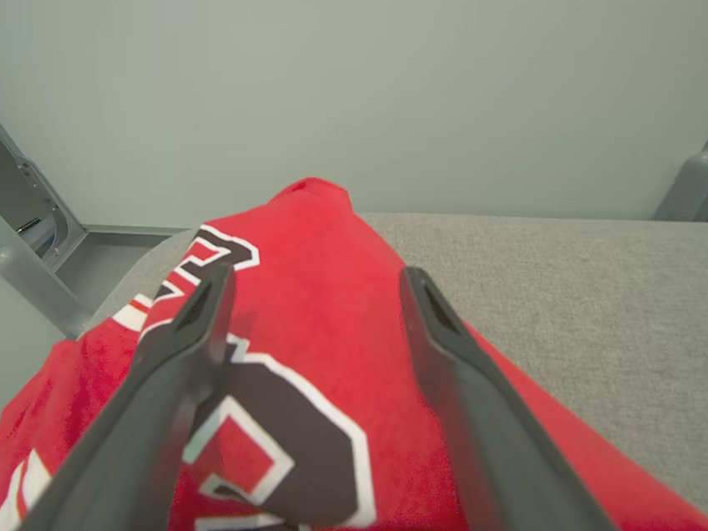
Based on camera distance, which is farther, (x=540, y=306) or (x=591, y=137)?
(x=591, y=137)

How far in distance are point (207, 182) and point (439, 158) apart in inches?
12.98

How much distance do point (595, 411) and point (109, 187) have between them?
69.2 centimetres

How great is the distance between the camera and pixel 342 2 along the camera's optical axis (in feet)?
1.288

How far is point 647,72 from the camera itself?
1.342 ft

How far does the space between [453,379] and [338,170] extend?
483mm

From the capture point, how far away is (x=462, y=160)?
50.4 cm

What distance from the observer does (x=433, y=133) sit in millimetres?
484

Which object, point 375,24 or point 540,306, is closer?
point 540,306

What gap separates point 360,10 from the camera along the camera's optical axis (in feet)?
1.298

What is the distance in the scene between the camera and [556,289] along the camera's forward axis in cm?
22.7

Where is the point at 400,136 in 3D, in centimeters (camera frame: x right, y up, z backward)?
(5.4, 15.3, -49.2)

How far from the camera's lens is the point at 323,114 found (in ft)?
1.582

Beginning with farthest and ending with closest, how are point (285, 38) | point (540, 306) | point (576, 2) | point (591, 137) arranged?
point (591, 137) → point (285, 38) → point (576, 2) → point (540, 306)

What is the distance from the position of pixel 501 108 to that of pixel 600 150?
0.122 m

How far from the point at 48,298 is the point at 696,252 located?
2.108 ft

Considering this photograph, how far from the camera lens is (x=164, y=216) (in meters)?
0.650

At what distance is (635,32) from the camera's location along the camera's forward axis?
0.386m

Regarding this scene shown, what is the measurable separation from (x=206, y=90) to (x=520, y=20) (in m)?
0.346

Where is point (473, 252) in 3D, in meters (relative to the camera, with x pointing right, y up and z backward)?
(0.071, 0.008, -0.256)

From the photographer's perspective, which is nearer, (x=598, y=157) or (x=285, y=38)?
(x=285, y=38)

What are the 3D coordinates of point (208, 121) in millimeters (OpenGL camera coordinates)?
(-189, 188, -507)

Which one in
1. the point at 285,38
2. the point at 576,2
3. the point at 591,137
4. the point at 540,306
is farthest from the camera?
the point at 591,137
